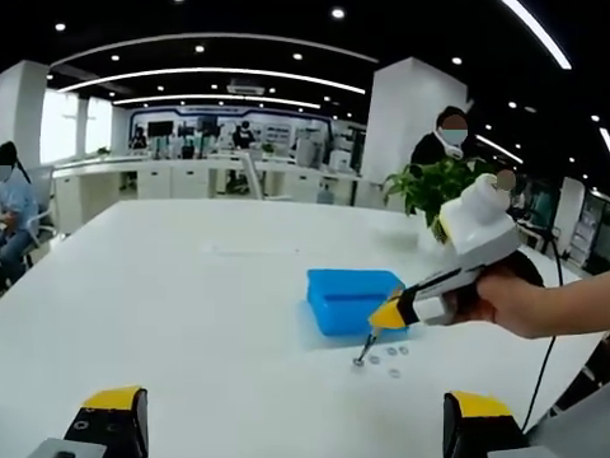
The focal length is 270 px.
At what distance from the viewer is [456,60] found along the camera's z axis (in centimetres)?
260.3

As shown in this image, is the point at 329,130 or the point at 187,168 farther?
the point at 329,130

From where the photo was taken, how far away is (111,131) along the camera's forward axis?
4.615 m

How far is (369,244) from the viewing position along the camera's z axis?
78.3 cm

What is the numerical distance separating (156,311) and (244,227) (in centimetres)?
45.2

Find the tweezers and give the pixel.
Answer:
(366, 350)

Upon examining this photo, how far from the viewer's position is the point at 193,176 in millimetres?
2440

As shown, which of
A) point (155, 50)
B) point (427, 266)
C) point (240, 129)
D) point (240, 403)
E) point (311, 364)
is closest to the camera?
point (240, 403)

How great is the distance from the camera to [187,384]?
0.810 feet

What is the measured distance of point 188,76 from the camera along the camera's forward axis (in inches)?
175.41

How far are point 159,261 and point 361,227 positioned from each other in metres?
0.680

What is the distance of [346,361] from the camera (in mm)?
322

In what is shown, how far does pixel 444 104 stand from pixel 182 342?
3.751m

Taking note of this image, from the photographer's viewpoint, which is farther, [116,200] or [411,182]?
[116,200]

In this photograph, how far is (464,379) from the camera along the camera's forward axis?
293 mm

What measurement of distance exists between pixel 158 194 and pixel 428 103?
3294mm

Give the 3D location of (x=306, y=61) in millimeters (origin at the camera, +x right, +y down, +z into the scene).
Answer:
(51, -2875, 3975)

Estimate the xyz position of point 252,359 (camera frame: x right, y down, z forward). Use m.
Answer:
(-0.067, 0.163, 0.307)
